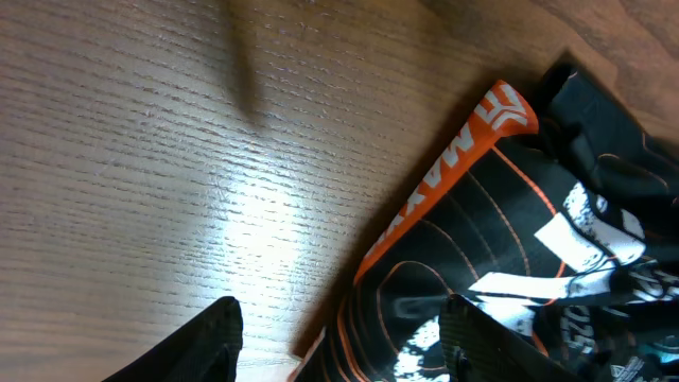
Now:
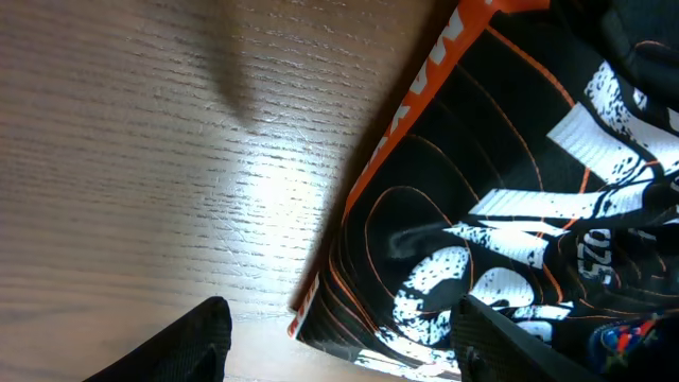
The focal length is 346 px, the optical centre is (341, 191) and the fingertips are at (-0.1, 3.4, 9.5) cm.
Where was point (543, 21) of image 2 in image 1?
[535, 147]
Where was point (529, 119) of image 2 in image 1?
[522, 221]
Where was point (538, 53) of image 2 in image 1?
[531, 173]
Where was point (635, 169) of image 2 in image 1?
[599, 262]
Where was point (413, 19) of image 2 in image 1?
[428, 123]
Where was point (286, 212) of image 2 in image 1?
[299, 270]
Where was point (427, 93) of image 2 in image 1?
[440, 189]
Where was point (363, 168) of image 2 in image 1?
[377, 237]
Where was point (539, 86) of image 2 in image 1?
[530, 198]
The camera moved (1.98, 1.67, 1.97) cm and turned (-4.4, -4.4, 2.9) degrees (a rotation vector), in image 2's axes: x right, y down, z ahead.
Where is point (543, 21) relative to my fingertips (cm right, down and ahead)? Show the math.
Match in image 1: (535, 147)
Lens distortion: small
Without the rotation = (535, 147) rotated by (4.4, 4.4, -2.9) degrees = (571, 106)
Shift in y = 106 - 21 = 85 px
Pixels from centre = 106 - 191 = -85 px
Depth = (focal length * move down - pixels from centre * move ahead) / shift = (346 * 1.67 - (-85) * 1.97) / 85 = (577.82 - (-167.45)) / 85 = 745.27 / 85 = 8.8 cm
Right of the camera = (x - centre x) * depth / focal length = (543 - 341) * 8.8 / 346 = 5.1 cm
Down from the camera = (y - centre y) * depth / focal length = (21 - 191) * 8.8 / 346 = -4.3 cm
Offset = (right, down, depth) - fingertips = (5.1, -4.3, 8.8) - (-0.1, 3.4, 9.5) = (5.2, -7.7, -0.7) cm
Between the fingers? no
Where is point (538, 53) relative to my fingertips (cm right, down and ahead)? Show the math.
Match in image 1: (531, 173)
Lens distortion: small
Without the rotation = (531, 173) rotated by (4.4, 4.4, -2.9) degrees = (567, 134)
Shift in y = 134 - 53 = 81 px
Pixels from centre = 134 - 191 = -57 px
Depth = (focal length * move down - pixels from centre * move ahead) / shift = (346 * 1.67 - (-57) * 1.97) / 81 = (577.82 - (-112.29)) / 81 = 690.11 / 81 = 8.5 cm
Right of the camera = (x - centre x) * depth / focal length = (538 - 341) * 8.5 / 346 = 4.8 cm
Down from the camera = (y - centre y) * depth / focal length = (53 - 191) * 8.5 / 346 = -3.4 cm
Offset = (right, down, depth) - fingertips = (4.8, -3.4, 8.5) - (-0.1, 3.4, 9.5) = (4.9, -6.8, -1.0) cm
Between the fingers? no
